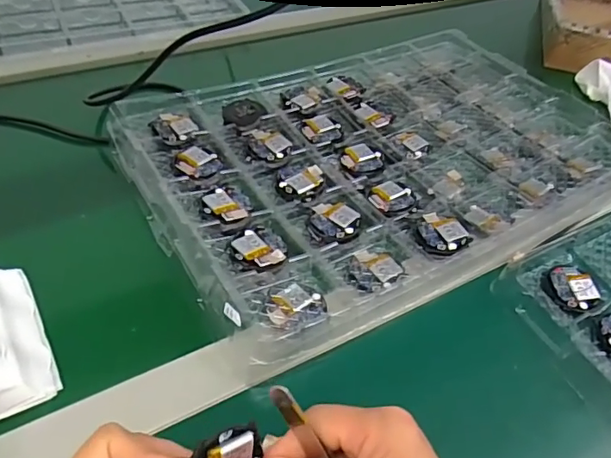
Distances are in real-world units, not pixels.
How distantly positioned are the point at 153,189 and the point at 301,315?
0.158m

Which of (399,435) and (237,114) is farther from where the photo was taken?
(237,114)

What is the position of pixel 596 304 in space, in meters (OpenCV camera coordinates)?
(0.222, 0.057, 0.377)

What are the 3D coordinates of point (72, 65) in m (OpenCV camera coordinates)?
(-0.259, -0.183, 0.596)

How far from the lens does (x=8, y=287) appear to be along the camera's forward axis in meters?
0.367

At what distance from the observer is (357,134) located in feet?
1.667

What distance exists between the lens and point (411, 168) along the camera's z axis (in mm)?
477

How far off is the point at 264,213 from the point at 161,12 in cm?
39.9

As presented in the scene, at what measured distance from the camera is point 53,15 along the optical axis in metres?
0.653

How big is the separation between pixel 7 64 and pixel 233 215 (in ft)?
1.167

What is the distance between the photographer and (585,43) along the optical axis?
0.622 meters

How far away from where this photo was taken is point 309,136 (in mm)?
501

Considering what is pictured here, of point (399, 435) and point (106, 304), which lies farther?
point (106, 304)

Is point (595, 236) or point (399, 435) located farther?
point (595, 236)

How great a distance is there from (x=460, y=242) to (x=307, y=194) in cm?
13.6

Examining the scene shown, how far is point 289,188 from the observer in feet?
1.476

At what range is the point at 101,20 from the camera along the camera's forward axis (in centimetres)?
64.9

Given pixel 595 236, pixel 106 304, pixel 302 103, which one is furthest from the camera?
pixel 302 103

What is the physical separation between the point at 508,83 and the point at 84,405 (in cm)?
52.1

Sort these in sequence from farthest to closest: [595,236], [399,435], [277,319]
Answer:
[595,236] > [277,319] > [399,435]

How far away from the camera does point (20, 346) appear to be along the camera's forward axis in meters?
0.341

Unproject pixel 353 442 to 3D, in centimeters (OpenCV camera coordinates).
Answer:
(2.1, 9.4, 22.6)

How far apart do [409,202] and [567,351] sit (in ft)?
0.555
